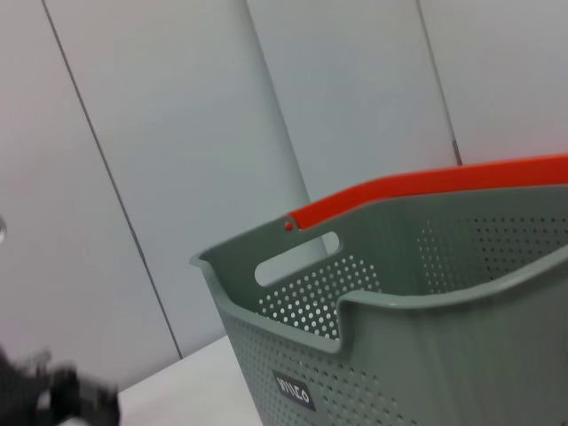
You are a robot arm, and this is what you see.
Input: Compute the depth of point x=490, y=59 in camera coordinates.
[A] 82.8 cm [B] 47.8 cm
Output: [B] 47.8 cm
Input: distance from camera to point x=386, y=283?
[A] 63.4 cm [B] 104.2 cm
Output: [A] 63.4 cm
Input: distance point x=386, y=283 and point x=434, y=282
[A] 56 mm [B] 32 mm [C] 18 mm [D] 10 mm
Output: [A] 56 mm
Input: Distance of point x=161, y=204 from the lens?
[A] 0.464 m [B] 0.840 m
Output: [B] 0.840 m
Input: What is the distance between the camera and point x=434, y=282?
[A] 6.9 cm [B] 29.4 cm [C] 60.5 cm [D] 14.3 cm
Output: [C] 60.5 cm
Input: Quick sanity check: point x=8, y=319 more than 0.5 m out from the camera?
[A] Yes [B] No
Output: [A] Yes
